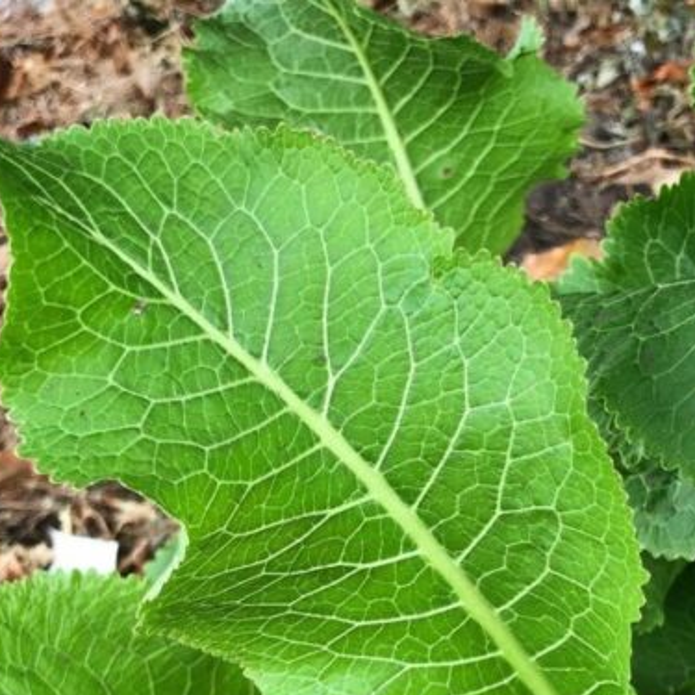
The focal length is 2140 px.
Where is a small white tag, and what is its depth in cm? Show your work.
Pixel: (82, 553)
Edges: (52, 547), (115, 560)
Span in pixels = sqrt((115 - 52)^2 + (560 - 547)^2) = 64 px
Actual span: about 2.7 cm
Depth = focal length * actual span / span in pixels = 2140 * 2.7 / 64 = 90.3 cm
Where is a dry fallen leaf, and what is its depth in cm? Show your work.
Pixel: (558, 258)
Edges: (525, 271), (599, 243)
Span in pixels = sqrt((599 - 525)^2 + (271 - 243)^2) = 79 px
Actual span: about 3.3 cm
Depth = focal length * actual span / span in pixels = 2140 * 3.3 / 79 = 89.4 cm
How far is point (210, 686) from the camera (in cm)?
65.2
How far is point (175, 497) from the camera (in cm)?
55.6
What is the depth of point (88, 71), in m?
1.074
